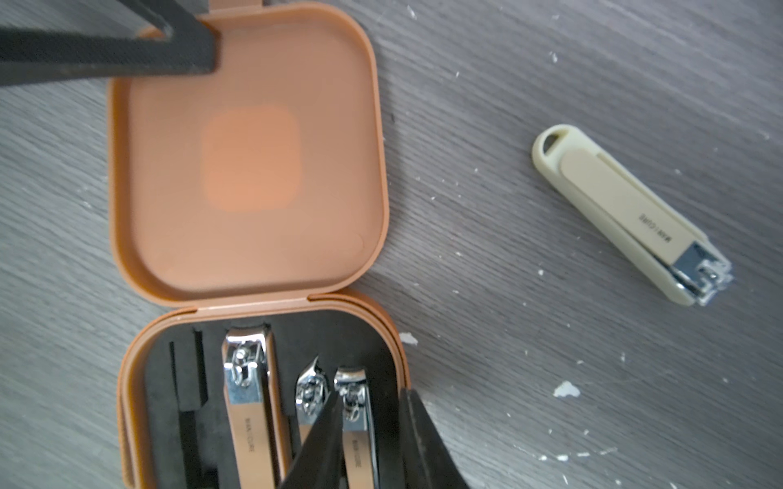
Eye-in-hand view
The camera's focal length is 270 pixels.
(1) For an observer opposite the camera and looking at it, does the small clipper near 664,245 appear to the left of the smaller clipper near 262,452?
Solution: Yes.
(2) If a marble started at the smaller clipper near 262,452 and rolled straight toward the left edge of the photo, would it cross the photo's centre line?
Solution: No.
